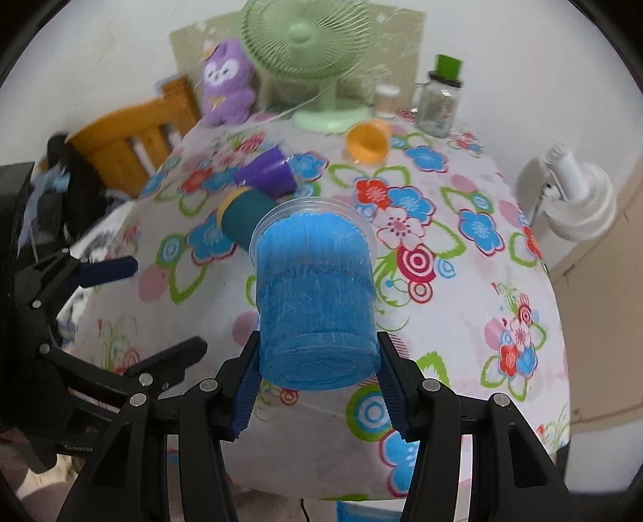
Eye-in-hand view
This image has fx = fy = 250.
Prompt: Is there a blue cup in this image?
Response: yes

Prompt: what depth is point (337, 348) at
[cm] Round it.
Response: 9 centimetres

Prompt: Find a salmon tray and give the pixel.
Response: not visible

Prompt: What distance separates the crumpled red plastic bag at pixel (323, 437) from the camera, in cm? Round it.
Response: not visible

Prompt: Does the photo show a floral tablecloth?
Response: yes

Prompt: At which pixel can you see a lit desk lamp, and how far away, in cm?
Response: lit desk lamp not found

